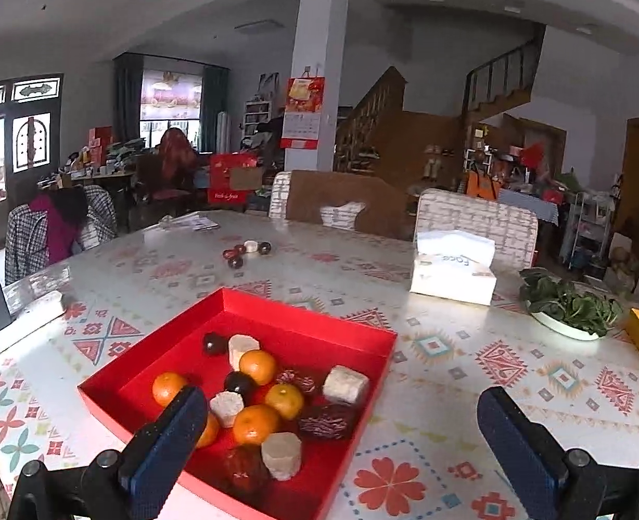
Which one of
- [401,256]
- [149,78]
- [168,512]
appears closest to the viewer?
[168,512]

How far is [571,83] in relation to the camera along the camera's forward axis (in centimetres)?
299.4

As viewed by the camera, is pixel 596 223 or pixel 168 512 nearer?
pixel 168 512

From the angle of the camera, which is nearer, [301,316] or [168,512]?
[168,512]

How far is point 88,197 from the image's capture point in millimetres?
935

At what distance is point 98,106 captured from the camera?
12.020ft

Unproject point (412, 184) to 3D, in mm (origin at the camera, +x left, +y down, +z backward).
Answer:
(-1098, -923, -3647)

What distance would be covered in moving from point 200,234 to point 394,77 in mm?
4638

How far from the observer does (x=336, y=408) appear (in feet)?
0.768

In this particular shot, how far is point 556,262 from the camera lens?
10.176ft

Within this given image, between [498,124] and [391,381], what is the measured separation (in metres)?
4.808

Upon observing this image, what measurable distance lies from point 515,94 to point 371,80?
220.9 centimetres

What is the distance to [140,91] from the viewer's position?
432.0 cm

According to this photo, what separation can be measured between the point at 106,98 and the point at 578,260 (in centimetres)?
696.7

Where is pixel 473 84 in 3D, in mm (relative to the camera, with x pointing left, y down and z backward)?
(-2197, -2695, -3852)

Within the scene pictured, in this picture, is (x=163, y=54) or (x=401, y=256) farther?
(x=163, y=54)

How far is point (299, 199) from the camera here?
1.085 m

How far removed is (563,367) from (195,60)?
23.375 ft

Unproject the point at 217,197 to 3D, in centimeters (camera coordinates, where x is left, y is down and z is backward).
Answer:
(95.2, -59.8, -286.2)

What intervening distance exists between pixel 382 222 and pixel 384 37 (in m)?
4.694

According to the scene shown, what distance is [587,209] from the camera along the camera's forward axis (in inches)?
110.69

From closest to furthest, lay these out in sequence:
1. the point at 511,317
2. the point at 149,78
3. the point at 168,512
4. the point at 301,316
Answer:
the point at 168,512, the point at 301,316, the point at 511,317, the point at 149,78

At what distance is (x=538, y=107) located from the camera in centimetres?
346.5
